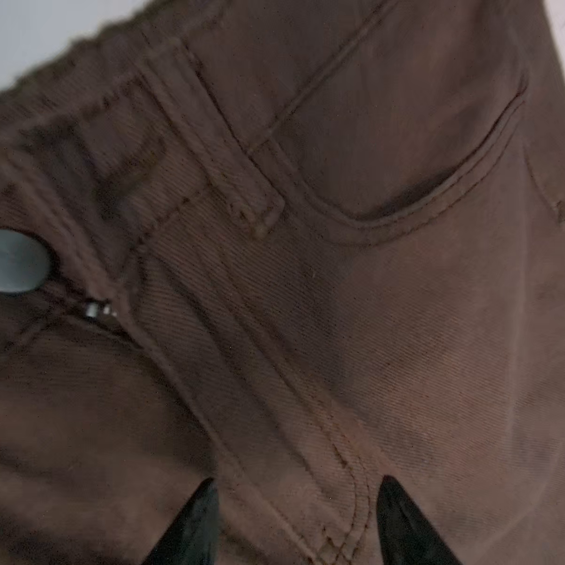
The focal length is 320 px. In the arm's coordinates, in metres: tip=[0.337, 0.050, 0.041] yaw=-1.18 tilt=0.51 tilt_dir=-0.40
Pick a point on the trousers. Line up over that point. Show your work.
Trousers: pixel (310, 191)
Spot straight below the gripper: (275, 454)
Offset right in the picture ≈ 0.016 m
Offset up in the picture ≈ 0.085 m
Picture right, in the arm's axes = (cos(yaw), sin(yaw)) = (cos(-1.18), sin(-1.18)) = (0.381, -0.925)
Picture up, in the arm's axes = (-sin(yaw), cos(yaw)) = (0.925, 0.381)
Move = offset right * picture right + offset up * picture up = 0.016 * (0.381, -0.925) + 0.085 * (0.925, 0.381) = (0.085, 0.018) m
Goal = tip + move = (0.337, 0.050) + (0.085, 0.018) = (0.422, 0.068) m
Length of the move = sqrt(0.085^2 + 0.018^2) = 0.087 m
Already lined up (within 0.02 m)? 0.087 >= 0.02, so no
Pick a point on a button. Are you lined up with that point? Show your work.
Button: pixel (5, 260)
Spot straight below the gripper: (275, 454)
Offset right in the picture ≈ -0.071 m
Offset up in the picture ≈ 0.063 m
Picture right, in the arm's axes = (cos(yaw), sin(yaw)) = (cos(-1.18), sin(-1.18)) = (0.381, -0.925)
Picture up, in the arm's axes = (-sin(yaw), cos(yaw)) = (0.925, 0.381)
Move = offset right * picture right + offset up * picture up = -0.071 * (0.381, -0.925) + 0.063 * (0.925, 0.381) = (0.031, 0.090) m
Goal = tip + move = (0.337, 0.050) + (0.031, 0.090) = (0.368, 0.140) m
Length of the move = sqrt(0.031^2 + 0.090^2) = 0.095 m
Lined up (within 0.02 m)? 0.095 >= 0.02, so no
